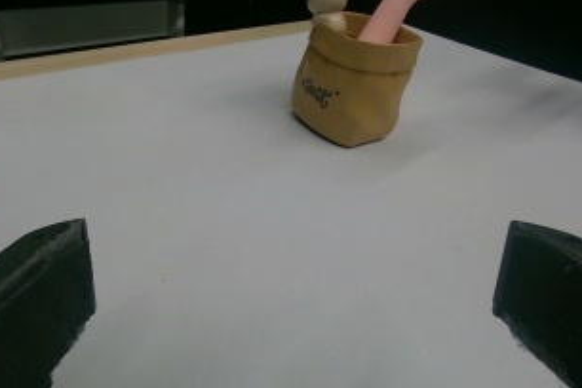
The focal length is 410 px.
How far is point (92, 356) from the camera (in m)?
0.158
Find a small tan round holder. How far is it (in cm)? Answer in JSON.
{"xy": [352, 73], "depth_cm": 27.6}
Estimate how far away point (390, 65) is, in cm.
27.0
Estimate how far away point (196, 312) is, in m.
0.180
